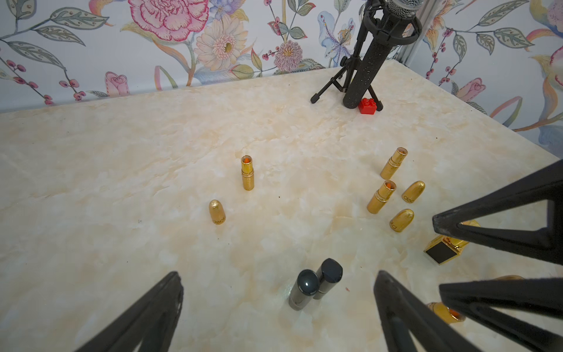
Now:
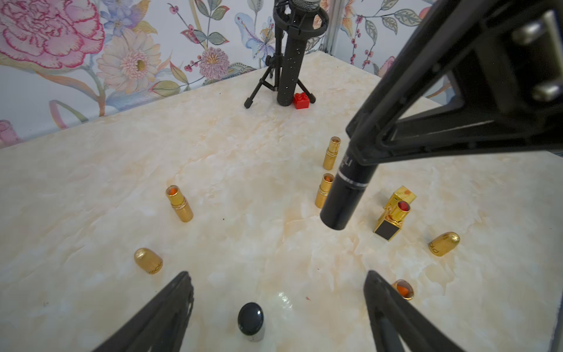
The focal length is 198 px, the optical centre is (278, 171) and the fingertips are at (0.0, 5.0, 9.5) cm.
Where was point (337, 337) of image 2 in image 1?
[370, 333]
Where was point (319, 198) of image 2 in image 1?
[373, 203]
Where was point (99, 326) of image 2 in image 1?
[174, 250]
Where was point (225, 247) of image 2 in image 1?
[278, 221]
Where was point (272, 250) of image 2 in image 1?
[320, 236]
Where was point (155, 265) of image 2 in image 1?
[221, 218]
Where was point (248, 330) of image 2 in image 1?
[306, 291]
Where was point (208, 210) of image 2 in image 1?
[266, 185]
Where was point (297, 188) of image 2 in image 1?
[350, 188]
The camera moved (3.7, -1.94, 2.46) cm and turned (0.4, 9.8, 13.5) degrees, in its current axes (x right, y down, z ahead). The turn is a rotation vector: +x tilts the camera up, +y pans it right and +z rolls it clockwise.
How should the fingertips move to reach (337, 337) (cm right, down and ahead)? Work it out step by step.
Match in image 1: (370, 333)
Lens distortion: small
Corrected for the turn = (370, 333) rotated by (-0.4, -9.8, -13.5) degrees = (364, 303)
Parallax in y = 303 - 337 = -34 px
Pixels from centre = 303 - 171 = 132 px
Depth = (focal length * move down - pixels from centre * move ahead) / parallax = (198 * (-1.94) - 132 * 2.46) / (-34) = (-384.12 - 324.72) / (-34) = -708.84 / (-34) = 20.8 cm
Right of the camera ~ 6.2 cm
Down from the camera ~ 16.4 cm
From the fingertips = (right, down, depth) - fingertips = (6.2, 16.4, 20.8) - (0.0, 5.0, 9.5) = (6.2, 11.4, 11.3) cm
Is that point where the fingertips would close? no
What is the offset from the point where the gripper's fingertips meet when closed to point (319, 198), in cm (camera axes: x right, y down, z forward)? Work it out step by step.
Match in image 1: (373, 203)
Lens distortion: small
Corrected for the turn = (373, 203) rotated by (-0.4, -9.8, -13.5) degrees = (339, 184)
Parallax in x = 339 - 319 = 20 px
Pixels from centre = 339 - 278 = 61 px
Depth = (focal length * move right - pixels from centre * move ahead) / parallax = (198 * 3.7 - 61 * 2.46) / 20 = (732.6 - 150.06) / 20 = 582.54 / 20 = 29.1 cm
Right of the camera ~ 6.0 cm
Down from the camera ~ 3.7 cm
From the fingertips = (right, down, depth) - fingertips = (6.0, 3.7, 29.1) - (0.0, 5.0, 9.5) = (6.0, -1.3, 19.6) cm
Is that point where the fingertips would close? no
